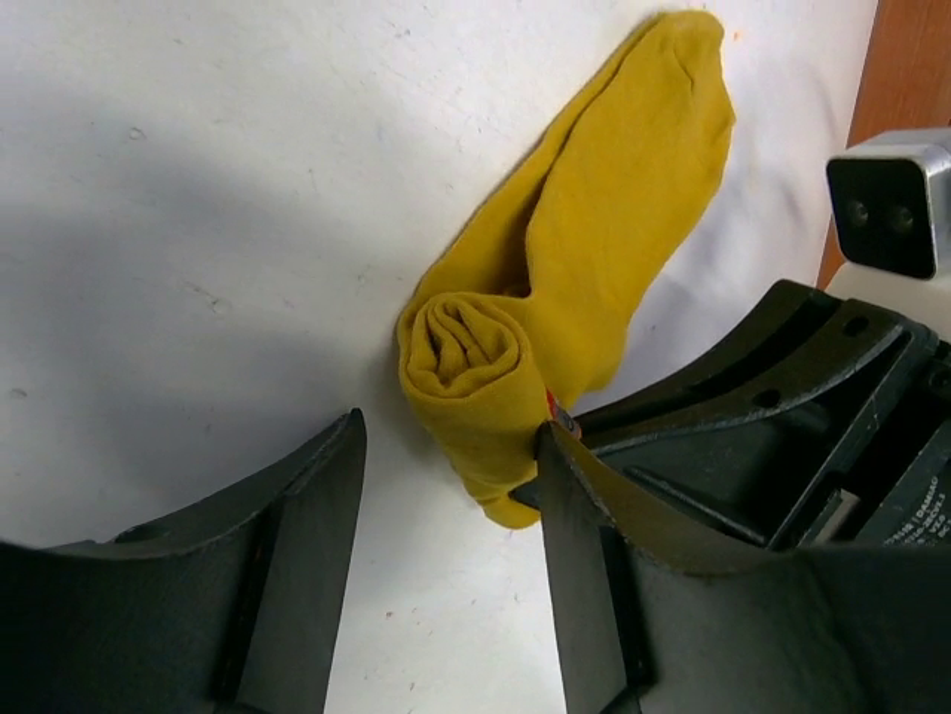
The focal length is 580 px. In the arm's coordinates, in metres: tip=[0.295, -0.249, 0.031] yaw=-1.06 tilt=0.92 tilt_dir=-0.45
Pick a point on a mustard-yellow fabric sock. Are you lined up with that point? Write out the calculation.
Mustard-yellow fabric sock: at (520, 316)
Where the gripper would land if it went straight down: (450, 429)
Gap right in the picture ≈ 0.028 m
Gap up in the picture ≈ 0.023 m
Picture right, in the arm's axes = (cos(yaw), sin(yaw)) = (cos(-1.06), sin(-1.06)) = (0.489, -0.872)
Picture up, in the arm's axes = (-sin(yaw), cos(yaw)) = (0.872, 0.489)
Move = gap right × picture right + gap up × picture up = 0.028 × (0.489, -0.872) + 0.023 × (0.872, 0.489) = (0.034, -0.013) m
Target = tip + move = (0.295, -0.249) + (0.034, -0.013) = (0.329, -0.262) m
Length of the move = √(0.034² + (-0.013)²) = 0.036 m
Lined up (within 0.02 m)? 0.036 ≥ 0.02, so no
